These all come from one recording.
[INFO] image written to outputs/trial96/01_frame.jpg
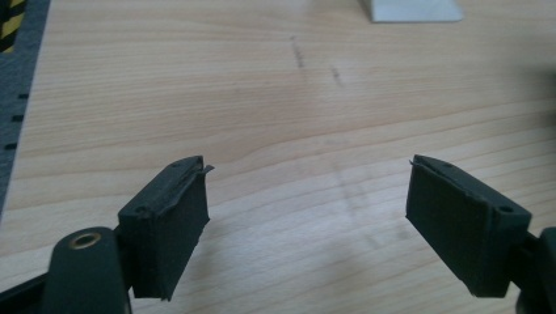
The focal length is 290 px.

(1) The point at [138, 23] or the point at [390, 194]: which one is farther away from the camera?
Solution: the point at [138, 23]
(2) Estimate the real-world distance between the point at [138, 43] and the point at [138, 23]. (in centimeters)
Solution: 2.0 cm
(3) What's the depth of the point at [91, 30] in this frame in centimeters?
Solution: 17.7 cm
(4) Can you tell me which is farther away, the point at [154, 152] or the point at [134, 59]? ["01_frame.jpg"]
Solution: the point at [134, 59]
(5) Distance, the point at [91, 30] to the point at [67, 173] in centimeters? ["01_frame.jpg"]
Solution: 10.1 cm
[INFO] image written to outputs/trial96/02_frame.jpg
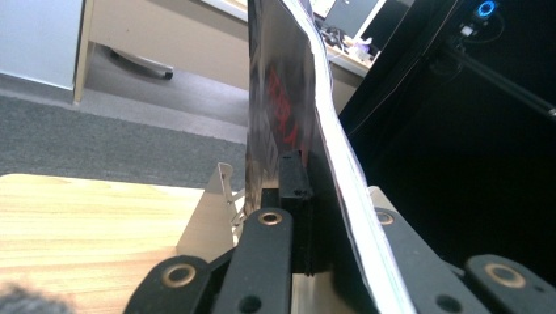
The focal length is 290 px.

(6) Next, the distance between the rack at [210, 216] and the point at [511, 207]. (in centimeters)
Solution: 129.1 cm
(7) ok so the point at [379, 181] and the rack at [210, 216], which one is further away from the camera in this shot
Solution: the point at [379, 181]
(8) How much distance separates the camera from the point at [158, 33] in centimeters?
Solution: 129.3 cm
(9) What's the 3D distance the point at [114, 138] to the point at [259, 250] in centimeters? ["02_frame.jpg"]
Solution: 150.6 cm
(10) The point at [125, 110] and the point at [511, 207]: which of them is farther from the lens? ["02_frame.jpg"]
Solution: the point at [125, 110]
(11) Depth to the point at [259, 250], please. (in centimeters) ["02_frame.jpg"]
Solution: 6.1 cm
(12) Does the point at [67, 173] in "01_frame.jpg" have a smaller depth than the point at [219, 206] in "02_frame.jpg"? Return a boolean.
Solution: true
